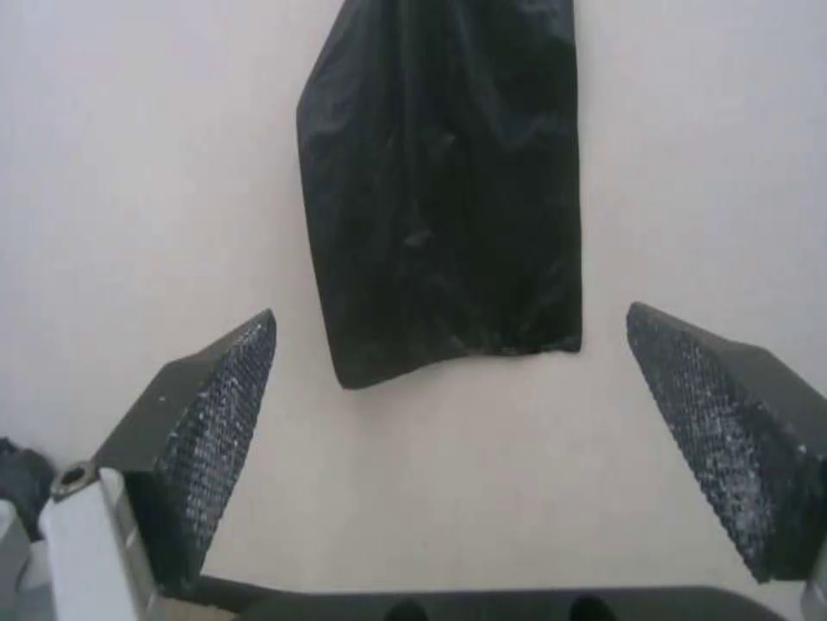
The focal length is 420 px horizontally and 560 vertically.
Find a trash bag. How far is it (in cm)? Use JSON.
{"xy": [438, 115], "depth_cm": 41.8}
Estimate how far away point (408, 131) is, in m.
0.421
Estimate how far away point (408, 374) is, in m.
0.549
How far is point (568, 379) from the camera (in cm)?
49.7
